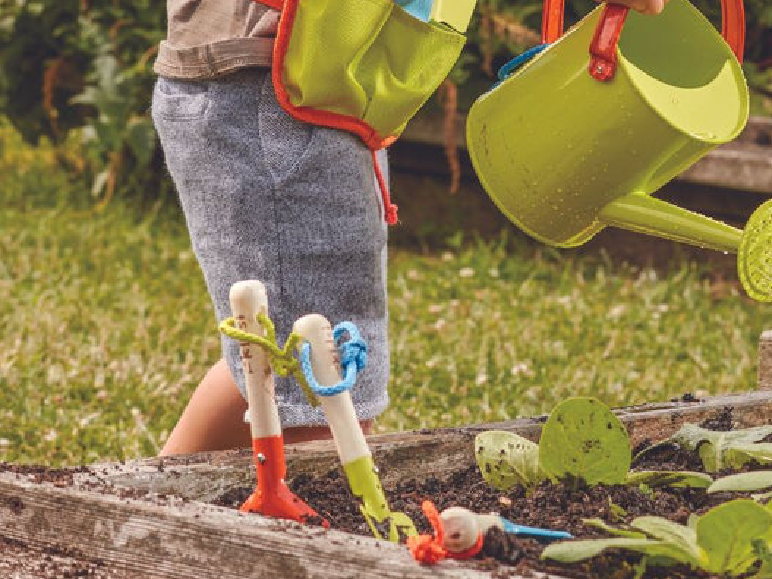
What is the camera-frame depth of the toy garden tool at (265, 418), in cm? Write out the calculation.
Edge pixels: (233, 285), (291, 521)
True size parallel to the image plane ≈ 23.5 cm
Size in the image = √((291 - 233)² + (521 - 285)²) = 243 px
Focal length ≈ 1760 px
Depth = focal length × true size / size in the image = 1760 × 23.5 / 243 = 170.2 cm
